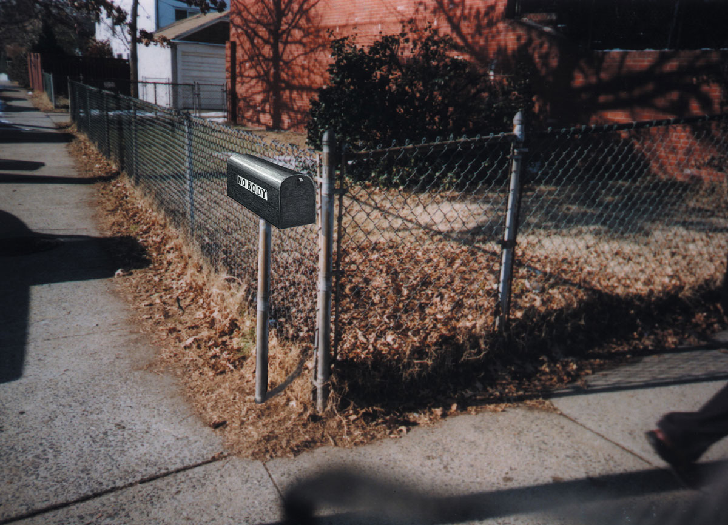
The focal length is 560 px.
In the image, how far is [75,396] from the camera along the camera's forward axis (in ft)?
10.9

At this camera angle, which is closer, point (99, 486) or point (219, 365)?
point (99, 486)

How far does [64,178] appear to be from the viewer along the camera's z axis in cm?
1000

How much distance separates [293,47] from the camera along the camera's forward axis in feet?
59.5

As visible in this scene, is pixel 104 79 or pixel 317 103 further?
pixel 104 79

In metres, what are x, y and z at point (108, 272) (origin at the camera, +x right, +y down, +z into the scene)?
(-2.50, 0.10, 5.51)

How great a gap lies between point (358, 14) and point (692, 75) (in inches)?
369

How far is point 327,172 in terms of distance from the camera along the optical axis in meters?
2.83

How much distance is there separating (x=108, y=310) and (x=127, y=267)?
1114 millimetres

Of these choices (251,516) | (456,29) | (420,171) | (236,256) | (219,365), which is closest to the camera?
(251,516)

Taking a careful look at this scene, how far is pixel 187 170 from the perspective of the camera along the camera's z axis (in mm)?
5848

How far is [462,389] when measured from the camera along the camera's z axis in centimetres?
354

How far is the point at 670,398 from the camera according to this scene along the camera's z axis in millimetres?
3455

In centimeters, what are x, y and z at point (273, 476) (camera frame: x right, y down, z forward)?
(-43, 102, 269)

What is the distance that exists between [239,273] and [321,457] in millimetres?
2482

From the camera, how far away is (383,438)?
302 cm

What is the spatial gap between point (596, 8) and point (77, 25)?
15129 mm

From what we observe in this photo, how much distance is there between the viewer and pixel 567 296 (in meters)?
4.45

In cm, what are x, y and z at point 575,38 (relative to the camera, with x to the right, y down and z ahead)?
(387, -411, 1030)

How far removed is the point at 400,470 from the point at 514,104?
725 centimetres

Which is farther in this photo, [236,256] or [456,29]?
[456,29]

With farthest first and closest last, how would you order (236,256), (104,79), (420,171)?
(104,79) → (420,171) → (236,256)

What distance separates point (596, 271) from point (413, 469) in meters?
3.31
